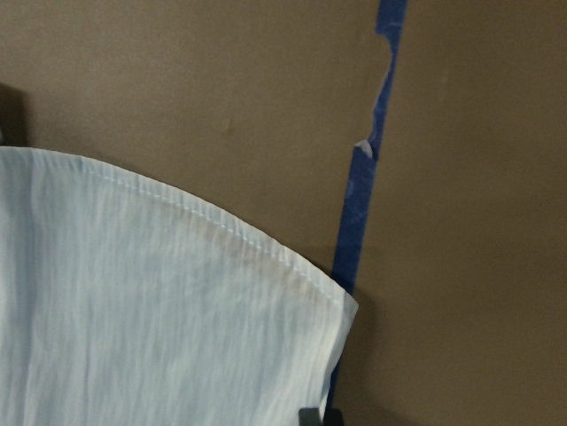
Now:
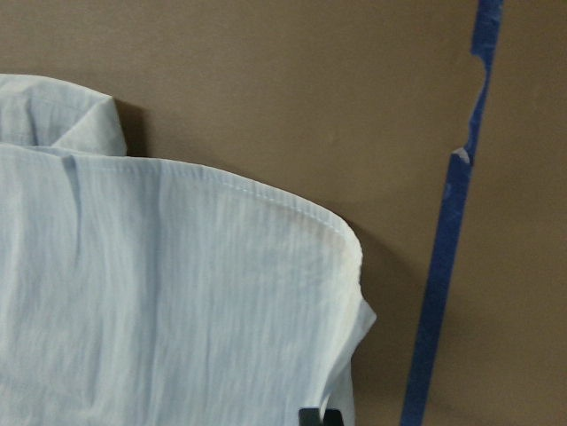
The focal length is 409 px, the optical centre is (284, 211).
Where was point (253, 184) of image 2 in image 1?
[137, 178]
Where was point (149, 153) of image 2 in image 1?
[26, 141]
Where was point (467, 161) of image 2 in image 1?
[370, 156]
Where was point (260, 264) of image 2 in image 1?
[144, 271]
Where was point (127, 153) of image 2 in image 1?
[4, 141]
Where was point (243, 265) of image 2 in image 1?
[126, 272]
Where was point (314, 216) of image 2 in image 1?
[203, 214]
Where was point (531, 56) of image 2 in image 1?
[439, 37]
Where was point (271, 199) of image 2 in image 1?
[156, 195]
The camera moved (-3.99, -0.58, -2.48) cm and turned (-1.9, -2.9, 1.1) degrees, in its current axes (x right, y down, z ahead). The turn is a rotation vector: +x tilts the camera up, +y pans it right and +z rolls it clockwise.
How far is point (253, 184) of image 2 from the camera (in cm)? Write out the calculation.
In image 1: (137, 178)
Lens distortion: small
Without the rotation = (137, 178) rotated by (1.9, 2.9, -1.1) degrees = (159, 168)
Shift in x = 159 - 253 = -94 px
Pixels from centre = 159 - 284 = -125 px
Depth = (focal length * move right - pixels from centre * move ahead) / shift = (409 * (-3.99) - (-125) * (-2.48)) / (-94) = (-1631.91 - 310) / (-94) = -1941.91 / (-94) = 20.7 cm
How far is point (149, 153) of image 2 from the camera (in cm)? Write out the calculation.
In image 1: (26, 141)
Lens distortion: small
Without the rotation = (26, 141) rotated by (1.9, 2.9, -1.1) degrees = (51, 134)
Shift in x = 51 - 149 = -98 px
Pixels from centre = 51 - 284 = -233 px
Depth = (focal length * move right - pixels from centre * move ahead) / shift = (409 * (-3.99) - (-233) * (-2.48)) / (-98) = (-1631.91 - 577.84) / (-98) = -2209.75 / (-98) = 22.5 cm
